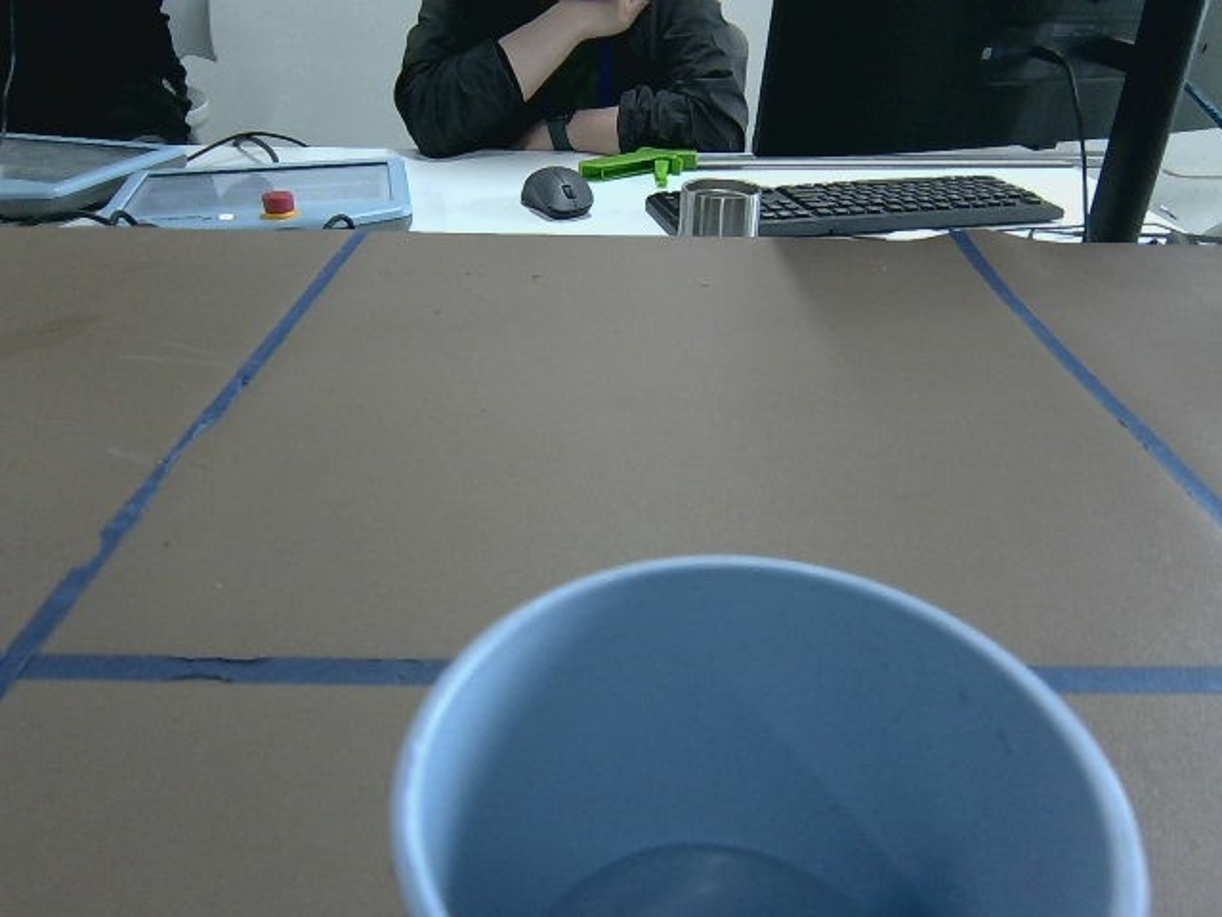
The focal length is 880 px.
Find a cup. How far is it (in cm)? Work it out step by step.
Location: (715, 205)
Endpoints: (680, 207), (758, 207)
Size in pixels = 758 - 680 = 78 px
Physical size ≈ 5.5 cm
Depth = focal length × physical size / size in pixels = 880 × 5.5 / 78 = 62.1 cm
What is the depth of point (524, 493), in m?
0.333
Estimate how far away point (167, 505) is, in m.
0.324
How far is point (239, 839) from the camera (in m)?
0.207
